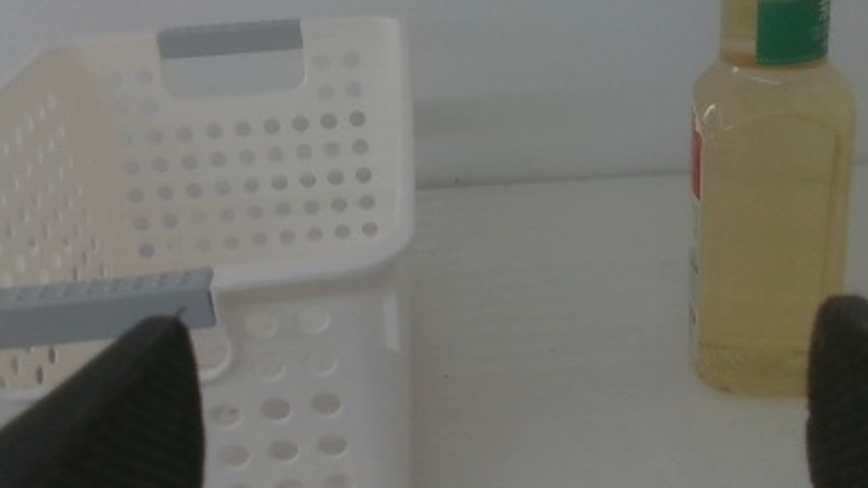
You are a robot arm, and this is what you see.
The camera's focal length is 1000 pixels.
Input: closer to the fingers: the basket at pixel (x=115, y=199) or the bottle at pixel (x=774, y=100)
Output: the bottle
